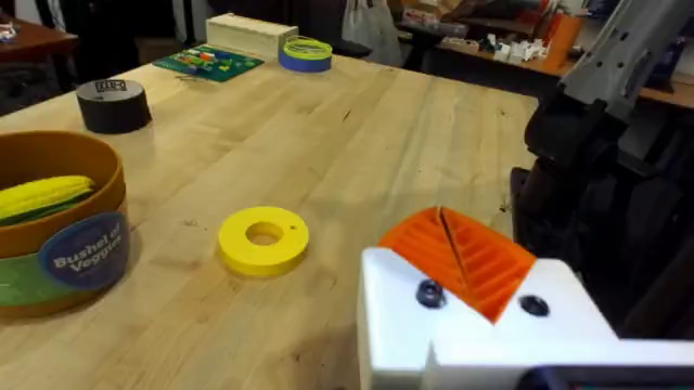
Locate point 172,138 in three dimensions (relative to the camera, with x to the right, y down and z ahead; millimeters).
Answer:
(-241, -86, 557)

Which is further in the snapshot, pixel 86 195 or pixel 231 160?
pixel 231 160

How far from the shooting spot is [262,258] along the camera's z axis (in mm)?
364

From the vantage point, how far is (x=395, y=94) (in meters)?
0.800

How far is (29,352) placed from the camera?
0.931ft

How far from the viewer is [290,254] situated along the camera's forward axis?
37.2 cm

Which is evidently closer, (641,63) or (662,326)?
(662,326)

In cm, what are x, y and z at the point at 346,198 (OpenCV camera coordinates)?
(0.3, 0.0, 48.4)

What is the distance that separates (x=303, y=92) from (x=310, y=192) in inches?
13.11

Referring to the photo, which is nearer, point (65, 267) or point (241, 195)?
point (65, 267)

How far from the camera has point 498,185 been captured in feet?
1.810

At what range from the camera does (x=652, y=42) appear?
35.3cm

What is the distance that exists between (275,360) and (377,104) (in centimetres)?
55.0

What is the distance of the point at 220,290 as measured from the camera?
1.140 feet

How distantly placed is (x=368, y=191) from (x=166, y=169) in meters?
0.253

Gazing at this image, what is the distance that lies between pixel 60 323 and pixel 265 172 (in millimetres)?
271

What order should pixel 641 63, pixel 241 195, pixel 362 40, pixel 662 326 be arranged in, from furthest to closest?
pixel 362 40 → pixel 241 195 → pixel 641 63 → pixel 662 326

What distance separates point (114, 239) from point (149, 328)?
7.6 cm

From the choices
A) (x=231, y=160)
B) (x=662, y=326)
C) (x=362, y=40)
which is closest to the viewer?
(x=662, y=326)

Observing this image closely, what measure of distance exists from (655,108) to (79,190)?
1916 millimetres

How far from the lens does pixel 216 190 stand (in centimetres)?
46.9

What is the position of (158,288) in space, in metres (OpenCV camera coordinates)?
(-0.160, 0.078, 0.342)

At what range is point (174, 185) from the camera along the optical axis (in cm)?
46.6
